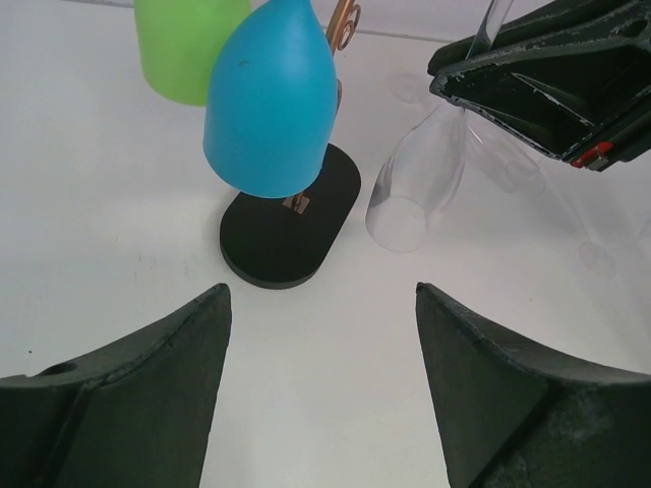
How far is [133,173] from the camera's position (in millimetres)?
447

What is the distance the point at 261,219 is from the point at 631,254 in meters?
0.55

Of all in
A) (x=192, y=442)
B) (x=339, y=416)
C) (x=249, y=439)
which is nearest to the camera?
(x=192, y=442)

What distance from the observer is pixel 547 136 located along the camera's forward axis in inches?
8.07

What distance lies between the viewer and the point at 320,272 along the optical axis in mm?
442

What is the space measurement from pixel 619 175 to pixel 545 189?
18.9 cm

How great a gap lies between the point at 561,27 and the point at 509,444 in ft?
0.62

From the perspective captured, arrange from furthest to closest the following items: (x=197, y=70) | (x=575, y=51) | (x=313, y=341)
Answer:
(x=313, y=341), (x=197, y=70), (x=575, y=51)

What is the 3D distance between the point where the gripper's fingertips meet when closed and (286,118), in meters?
0.11

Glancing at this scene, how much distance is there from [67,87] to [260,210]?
0.974 ft

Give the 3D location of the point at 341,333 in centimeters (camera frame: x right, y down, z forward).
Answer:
(1.3, 9.3, 41.1)

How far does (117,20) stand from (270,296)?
1.574 feet

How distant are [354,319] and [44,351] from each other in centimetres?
28.6

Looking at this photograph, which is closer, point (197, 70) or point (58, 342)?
point (197, 70)

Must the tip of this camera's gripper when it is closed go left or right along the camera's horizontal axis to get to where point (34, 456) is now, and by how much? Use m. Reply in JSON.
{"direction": "left", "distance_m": 0.039}

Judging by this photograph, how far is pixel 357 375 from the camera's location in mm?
394

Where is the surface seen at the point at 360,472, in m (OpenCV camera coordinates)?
(0.029, 0.203, 0.351)

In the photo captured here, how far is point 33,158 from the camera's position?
0.43m

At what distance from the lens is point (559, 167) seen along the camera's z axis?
0.65 meters

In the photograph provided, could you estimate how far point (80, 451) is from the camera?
0.202 ft

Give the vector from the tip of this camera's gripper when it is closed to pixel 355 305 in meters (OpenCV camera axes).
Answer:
(0.032, 0.048, 0.283)

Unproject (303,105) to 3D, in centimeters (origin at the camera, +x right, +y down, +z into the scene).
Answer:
(-1.3, -7.4, 21.0)

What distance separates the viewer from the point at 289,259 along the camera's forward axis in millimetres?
422

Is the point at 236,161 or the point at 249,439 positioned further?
the point at 249,439

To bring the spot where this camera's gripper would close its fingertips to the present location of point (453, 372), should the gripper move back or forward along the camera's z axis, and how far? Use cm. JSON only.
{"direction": "back", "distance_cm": 4.2}

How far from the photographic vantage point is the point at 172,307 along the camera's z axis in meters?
0.38
